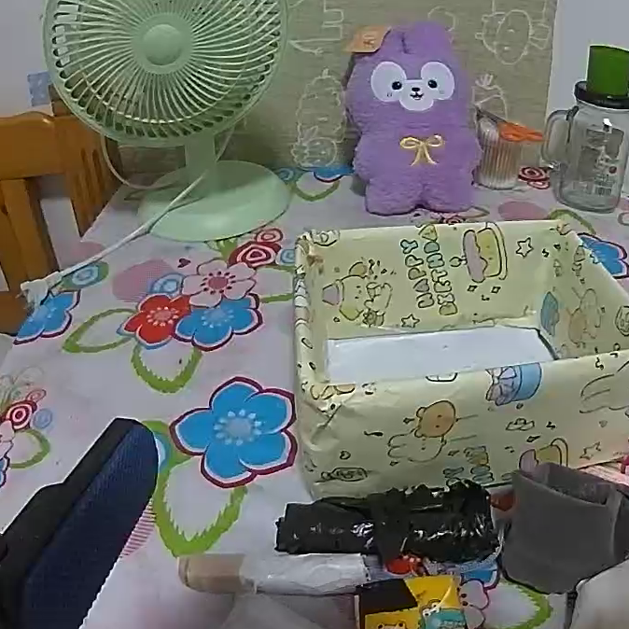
- In a largest-first ranking, would it be wrong to place the grey cloth at (574, 523) ahead of the purple plush?
= yes
- Would the purple plush lead if the purple plush and the green desk fan got reeled in toward the camera together?
= no
- Scanning the image from left to right, is the purple plush passed before the green desk fan?
= no
- If tape were laid horizontally from the left edge of the picture, which would it reach using less tape, the purple plush or the green lid?
= the purple plush
- Suppose someone exchanges the positions of the green desk fan and the green lid; where would the green desk fan sit relative to the green lid in the photo, left or right?
= right
- Would you be wrong to say the grey cloth at (574, 523) is in neither the centre nor the left of the picture?
= no
